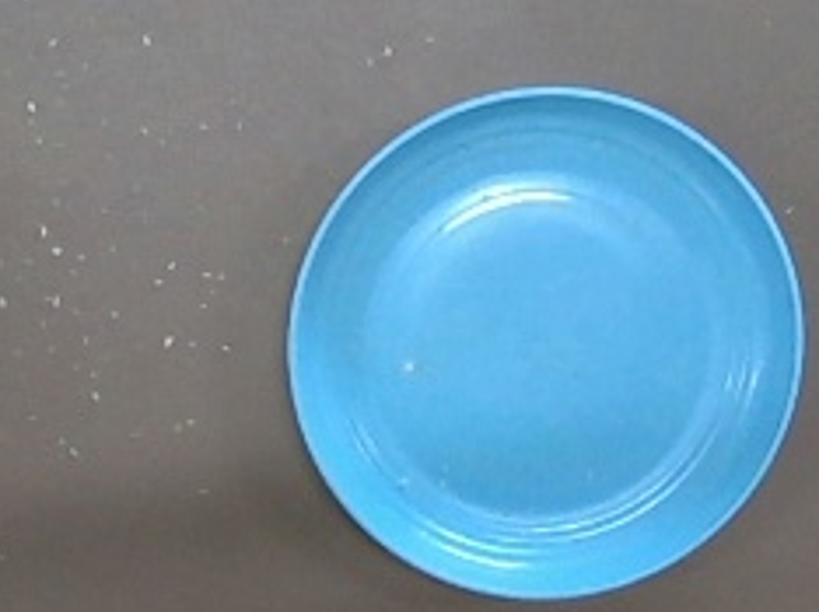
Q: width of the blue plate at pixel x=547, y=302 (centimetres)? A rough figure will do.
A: The real width of the blue plate at pixel x=547, y=302 is roughly 20 cm.
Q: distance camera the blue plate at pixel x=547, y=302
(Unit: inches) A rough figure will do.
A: Along the camera's viewing axis, the blue plate at pixel x=547, y=302 is 21 in out.
